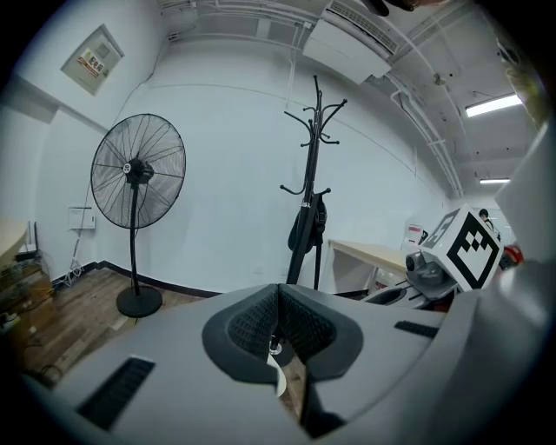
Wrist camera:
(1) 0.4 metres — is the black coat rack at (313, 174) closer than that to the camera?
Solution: No
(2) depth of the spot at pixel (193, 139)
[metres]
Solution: Approximately 1.01 metres
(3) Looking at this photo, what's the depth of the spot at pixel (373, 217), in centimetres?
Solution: Approximately 159 centimetres
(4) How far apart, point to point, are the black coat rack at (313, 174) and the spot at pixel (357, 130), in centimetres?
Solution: Approximately 152 centimetres
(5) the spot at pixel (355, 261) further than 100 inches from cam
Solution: No
